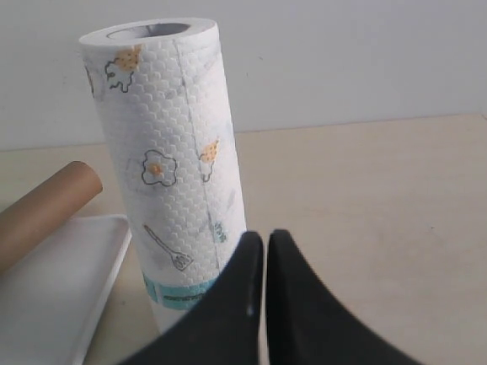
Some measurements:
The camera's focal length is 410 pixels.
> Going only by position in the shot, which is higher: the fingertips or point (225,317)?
the fingertips
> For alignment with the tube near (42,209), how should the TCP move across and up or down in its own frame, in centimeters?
23.9 cm to the left, then 14.7 cm down
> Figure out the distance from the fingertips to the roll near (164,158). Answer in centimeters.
14.0 cm
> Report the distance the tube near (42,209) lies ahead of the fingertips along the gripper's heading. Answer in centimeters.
30.2 cm
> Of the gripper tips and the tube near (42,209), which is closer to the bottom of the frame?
the gripper tips
